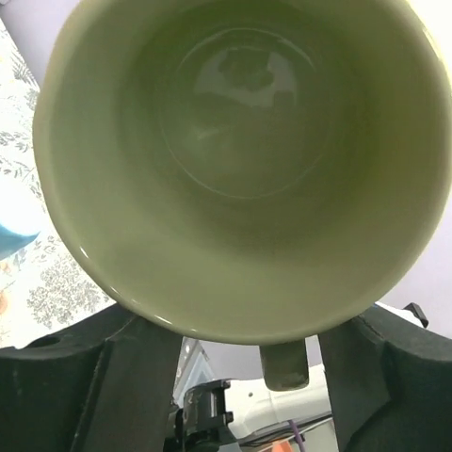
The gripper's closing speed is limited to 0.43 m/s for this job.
**Question:** Which direction and how far sideways to align the fingertips with the handle at (283, 365)? Answer in a sentence.
**Answer:** For the fingers to line up with the handle at (283, 365), the hand should shift 12 mm right.

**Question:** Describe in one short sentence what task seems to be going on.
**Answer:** A robot gripper seems to be picking up or moving a mug.

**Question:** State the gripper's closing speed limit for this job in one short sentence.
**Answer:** The gripper's closing speed is limited to 0.43 m/s.

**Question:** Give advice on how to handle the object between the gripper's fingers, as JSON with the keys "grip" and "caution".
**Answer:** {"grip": "hold it firmly but gently", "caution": "avoid knocking or dropping it, as it may break"}

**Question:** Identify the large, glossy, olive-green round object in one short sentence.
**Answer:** It is a mug, seen from its open top.

